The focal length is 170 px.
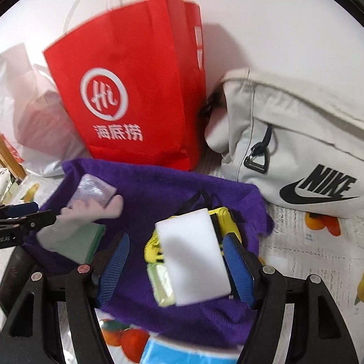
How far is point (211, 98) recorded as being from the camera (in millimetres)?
255

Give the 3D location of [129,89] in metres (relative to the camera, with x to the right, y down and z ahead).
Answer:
(-0.065, -0.116, 0.187)

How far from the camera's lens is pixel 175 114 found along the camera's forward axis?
20.2cm

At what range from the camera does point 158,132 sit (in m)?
0.227

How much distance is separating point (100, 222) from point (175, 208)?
0.397ft

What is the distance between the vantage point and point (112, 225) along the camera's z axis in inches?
9.41

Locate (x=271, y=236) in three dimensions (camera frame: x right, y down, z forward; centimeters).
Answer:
(12.8, 7.5, 21.2)

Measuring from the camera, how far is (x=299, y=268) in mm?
174

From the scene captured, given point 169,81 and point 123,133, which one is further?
point 123,133

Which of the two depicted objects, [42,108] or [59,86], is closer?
[59,86]

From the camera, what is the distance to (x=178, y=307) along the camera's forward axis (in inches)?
6.21

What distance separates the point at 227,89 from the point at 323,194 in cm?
19.1

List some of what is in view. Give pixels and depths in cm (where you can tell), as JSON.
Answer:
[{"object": "green cuff", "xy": [80, 241], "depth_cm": 20.6}, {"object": "purple cloth bin", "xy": [161, 182], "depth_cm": 27.0}, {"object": "beige Nike bag", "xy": [307, 157], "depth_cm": 16.6}, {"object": "blue carton", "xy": [187, 353]}, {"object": "white sponge", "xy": [192, 255], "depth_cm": 13.6}]

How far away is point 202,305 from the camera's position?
154 mm

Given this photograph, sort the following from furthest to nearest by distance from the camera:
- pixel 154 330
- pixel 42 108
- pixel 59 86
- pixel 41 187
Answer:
1. pixel 41 187
2. pixel 42 108
3. pixel 59 86
4. pixel 154 330

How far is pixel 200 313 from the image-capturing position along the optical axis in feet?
0.489

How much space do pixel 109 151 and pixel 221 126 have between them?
19.9 centimetres

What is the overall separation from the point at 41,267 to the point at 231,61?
0.428 metres
